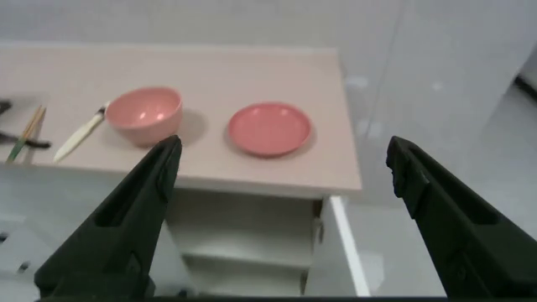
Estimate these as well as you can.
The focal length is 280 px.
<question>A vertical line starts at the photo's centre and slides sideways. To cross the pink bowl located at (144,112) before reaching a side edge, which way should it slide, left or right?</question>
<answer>Left</answer>
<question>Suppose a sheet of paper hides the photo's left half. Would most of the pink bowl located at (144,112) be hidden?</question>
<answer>Yes</answer>
